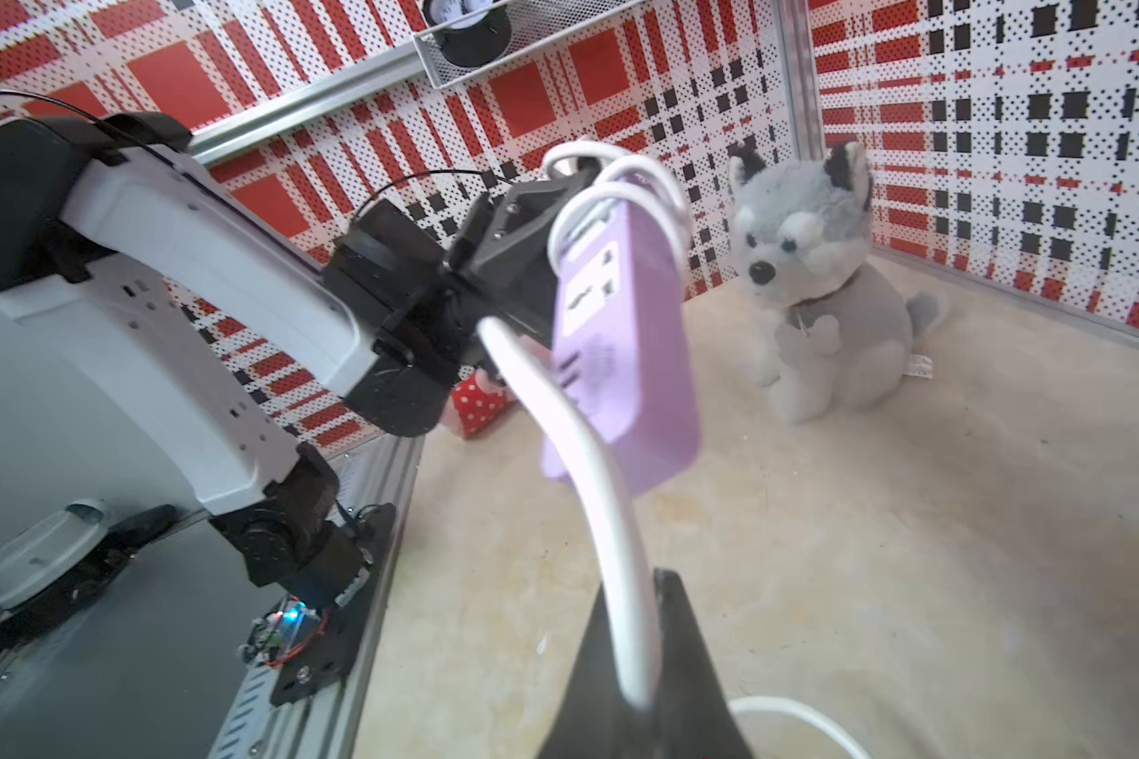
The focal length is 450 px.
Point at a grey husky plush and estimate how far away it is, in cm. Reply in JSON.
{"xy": [843, 326], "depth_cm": 39.0}
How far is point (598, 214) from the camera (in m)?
0.217
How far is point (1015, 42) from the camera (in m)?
0.425
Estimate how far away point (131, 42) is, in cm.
50.0
